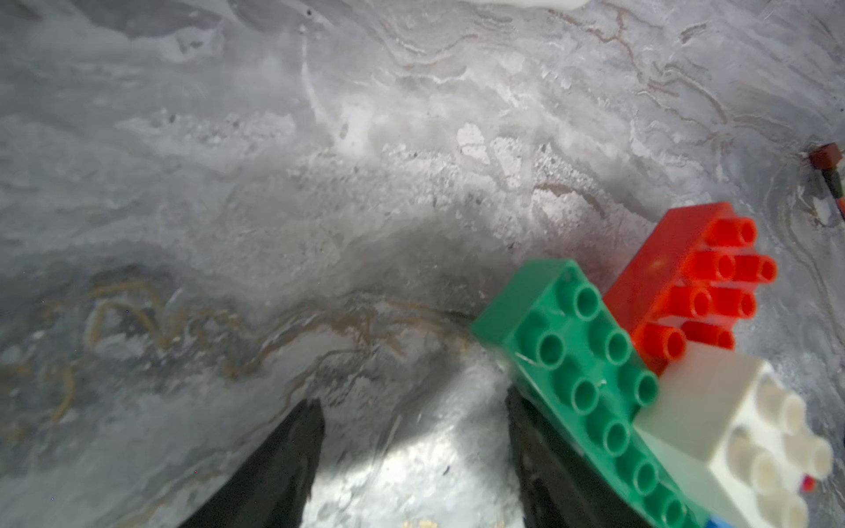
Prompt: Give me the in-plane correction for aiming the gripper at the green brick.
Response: right 4.9 cm, up 1.5 cm

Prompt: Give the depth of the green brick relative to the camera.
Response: 8.2 cm

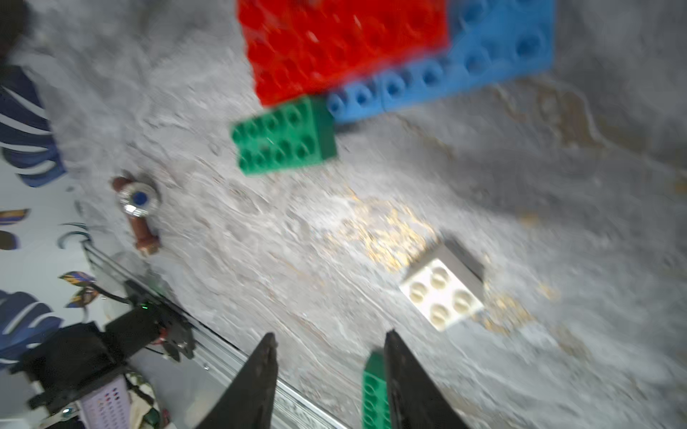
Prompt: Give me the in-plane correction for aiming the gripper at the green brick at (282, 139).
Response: left 2.9 cm, up 6.1 cm

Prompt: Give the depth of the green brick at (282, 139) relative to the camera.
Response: 13.3 cm

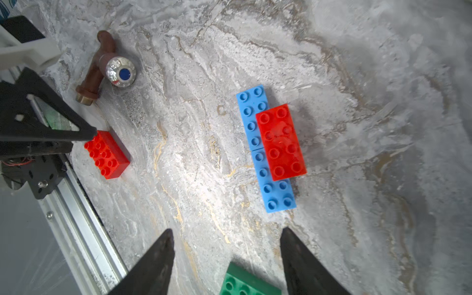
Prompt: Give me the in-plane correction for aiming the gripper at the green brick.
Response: right 1.3 cm, down 11.9 cm

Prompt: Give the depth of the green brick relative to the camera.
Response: 18.0 cm

